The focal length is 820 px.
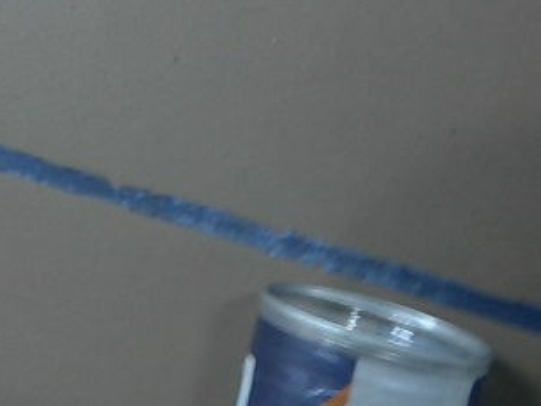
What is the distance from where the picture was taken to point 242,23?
312 mm

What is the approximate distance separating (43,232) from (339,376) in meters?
0.14

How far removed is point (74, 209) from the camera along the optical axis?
319mm

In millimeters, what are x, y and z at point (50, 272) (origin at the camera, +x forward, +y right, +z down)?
(320, -86, 27)

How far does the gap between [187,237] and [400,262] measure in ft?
0.26

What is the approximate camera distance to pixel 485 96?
303 millimetres

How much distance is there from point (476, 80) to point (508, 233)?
0.188 ft

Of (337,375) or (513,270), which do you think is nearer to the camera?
(337,375)

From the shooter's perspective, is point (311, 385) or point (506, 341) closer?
point (311, 385)

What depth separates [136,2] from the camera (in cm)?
31.6

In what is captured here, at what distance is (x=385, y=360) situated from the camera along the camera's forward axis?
0.23 metres

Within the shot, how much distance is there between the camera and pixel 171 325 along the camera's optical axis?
31.5cm

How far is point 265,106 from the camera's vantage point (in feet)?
1.02

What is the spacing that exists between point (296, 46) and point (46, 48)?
3.91 inches

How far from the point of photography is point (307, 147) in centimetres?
31.0

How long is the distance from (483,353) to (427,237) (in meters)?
0.05

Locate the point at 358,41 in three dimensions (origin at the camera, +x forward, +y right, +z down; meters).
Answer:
(0.308, 0.033, -0.061)

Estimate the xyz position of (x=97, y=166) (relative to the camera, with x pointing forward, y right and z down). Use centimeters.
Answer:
(31.8, -6.7, -1.4)

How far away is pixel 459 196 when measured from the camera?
0.30 meters

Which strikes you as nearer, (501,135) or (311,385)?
(311,385)

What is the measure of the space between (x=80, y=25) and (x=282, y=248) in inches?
4.65
